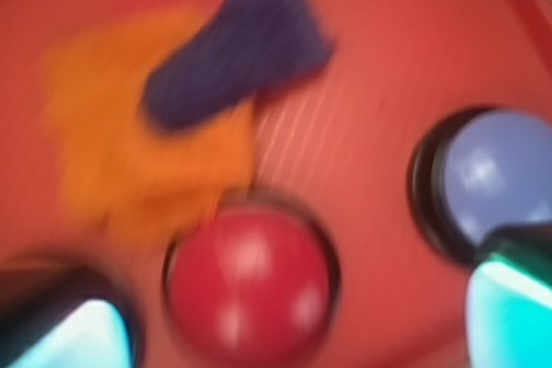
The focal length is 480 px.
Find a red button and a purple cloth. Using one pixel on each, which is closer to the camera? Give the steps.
Red button: pixel (250, 280), depth: about 22.1 cm
Purple cloth: pixel (263, 42), depth: about 24.5 cm
Depths: 22.1 < 24.5
Answer: red button
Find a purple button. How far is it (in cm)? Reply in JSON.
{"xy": [509, 171], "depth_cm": 23.9}
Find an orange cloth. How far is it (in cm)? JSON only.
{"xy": [139, 182], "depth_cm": 23.5}
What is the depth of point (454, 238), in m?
0.244
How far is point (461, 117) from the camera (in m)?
0.262
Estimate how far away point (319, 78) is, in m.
0.275
